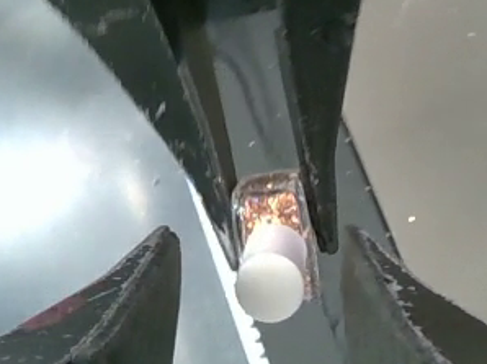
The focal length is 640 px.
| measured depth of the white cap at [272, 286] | 5.5in |
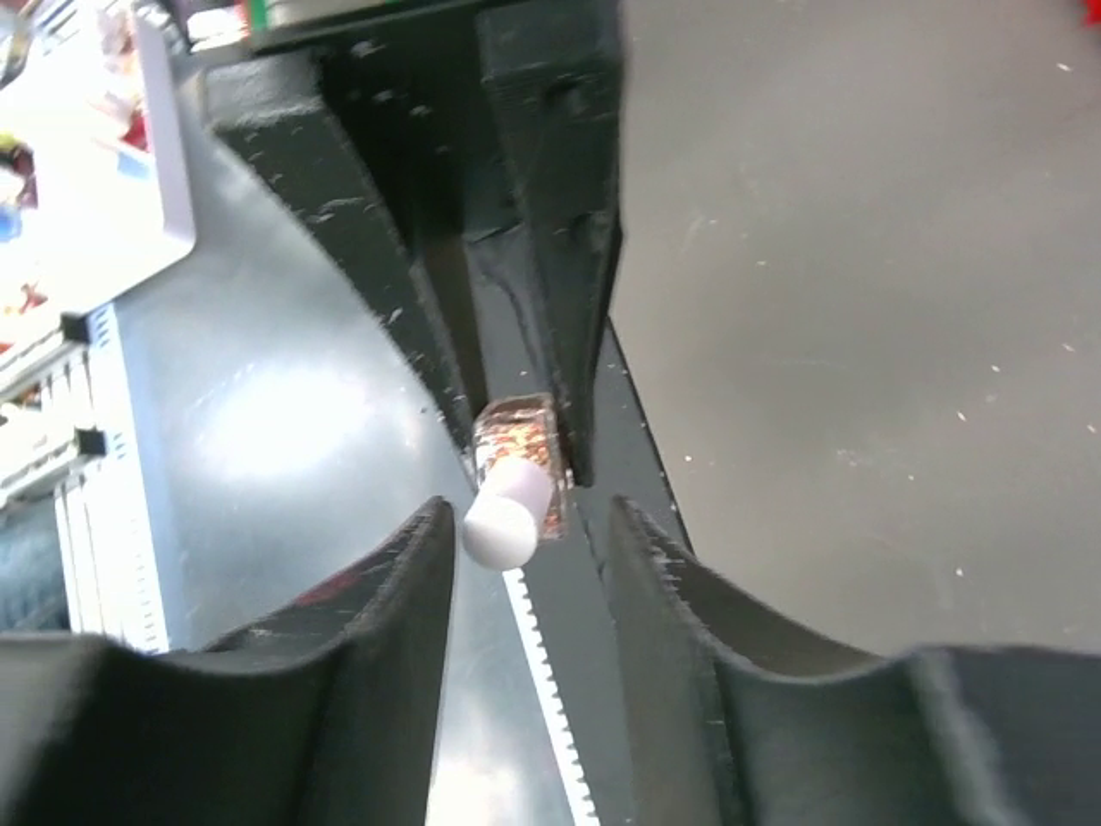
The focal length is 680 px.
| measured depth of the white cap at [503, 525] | 5.2in |
